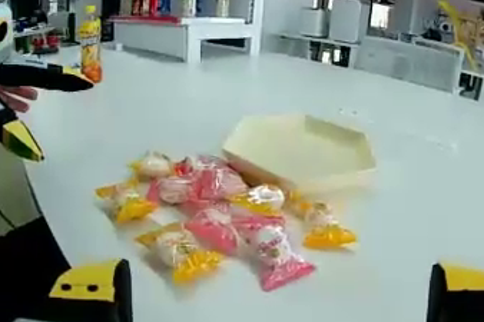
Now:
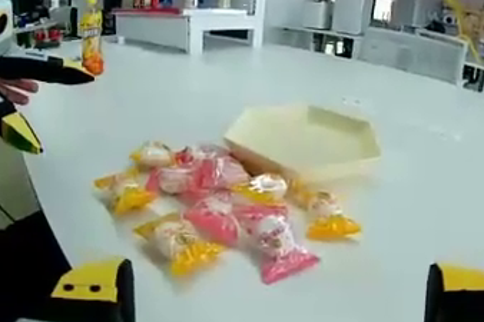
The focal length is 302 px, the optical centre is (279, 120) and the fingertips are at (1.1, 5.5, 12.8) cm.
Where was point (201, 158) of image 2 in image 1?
[200, 168]
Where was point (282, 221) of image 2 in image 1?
[280, 232]
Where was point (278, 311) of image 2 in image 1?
[277, 318]
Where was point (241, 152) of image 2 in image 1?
[239, 163]
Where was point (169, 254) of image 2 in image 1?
[171, 262]
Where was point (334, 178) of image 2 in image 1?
[330, 189]
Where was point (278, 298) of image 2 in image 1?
[277, 305]
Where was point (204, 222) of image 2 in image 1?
[204, 232]
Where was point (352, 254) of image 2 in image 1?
[348, 262]
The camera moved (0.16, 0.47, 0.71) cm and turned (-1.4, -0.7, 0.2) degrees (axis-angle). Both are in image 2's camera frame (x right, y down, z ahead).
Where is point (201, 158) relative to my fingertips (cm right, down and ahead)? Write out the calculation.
Match in image 1: (200, 168)
Lens distortion: small
With the camera's turn undone = (200, 168) rotated by (1.4, 0.7, -0.2) degrees = (204, 161)
Parallax in x = 204 − 201 = 3 px, too small to triangulate
Estimated depth ≈ 33.8 cm
Right of the camera ≈ -9.1 cm
Down from the camera ≈ 4.3 cm
From the fingertips = (right, down, depth) − fingertips = (-9.1, 4.3, 33.8) − (1.1, 5.5, 12.8) = (-10.2, -1.2, 21.0) cm
Between the fingers? no
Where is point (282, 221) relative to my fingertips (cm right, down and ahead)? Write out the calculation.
Match in image 1: (280, 232)
Lens distortion: small
With the camera's turn undone = (280, 232) rotated by (1.4, 0.7, -0.2) degrees = (284, 224)
Parallax in y = 224 − 221 = 3 px, too small to triangulate
Estimated depth ≈ 24.2 cm
Right of the camera ≈ 0.2 cm
Down from the camera ≈ 8.4 cm
From the fingertips = (right, down, depth) − fingertips = (0.2, 8.4, 24.2) − (1.1, 5.5, 12.8) = (-0.9, 2.9, 11.4) cm
Between the fingers? no
